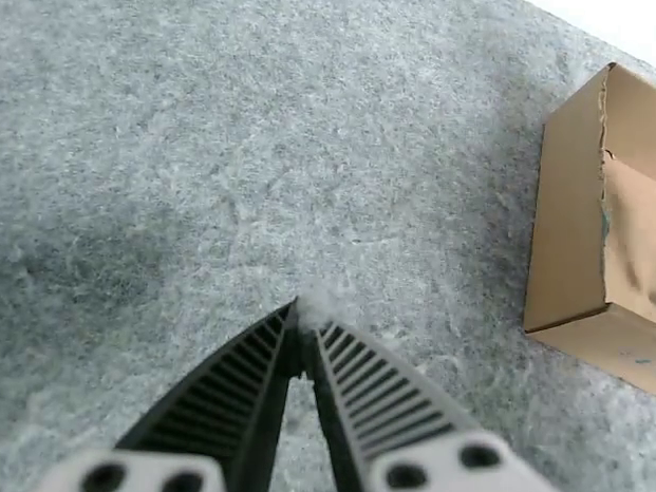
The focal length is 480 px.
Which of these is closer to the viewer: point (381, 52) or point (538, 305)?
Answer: point (538, 305)
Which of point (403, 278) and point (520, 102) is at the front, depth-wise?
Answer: point (403, 278)
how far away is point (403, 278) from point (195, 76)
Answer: ~14.1 centimetres
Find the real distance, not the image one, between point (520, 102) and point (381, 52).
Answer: ~9.8 centimetres
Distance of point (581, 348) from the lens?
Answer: ~22.5 centimetres
